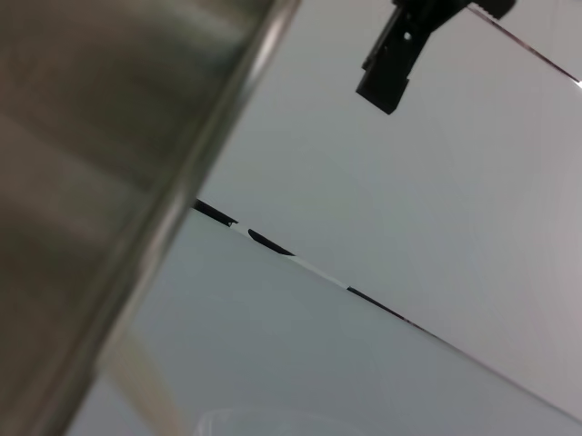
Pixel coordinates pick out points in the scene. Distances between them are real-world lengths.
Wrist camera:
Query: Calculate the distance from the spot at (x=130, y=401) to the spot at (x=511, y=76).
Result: About 54.7 centimetres
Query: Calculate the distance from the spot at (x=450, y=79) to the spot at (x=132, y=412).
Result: About 50.7 centimetres
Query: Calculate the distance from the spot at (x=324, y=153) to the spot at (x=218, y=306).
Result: About 24.4 centimetres
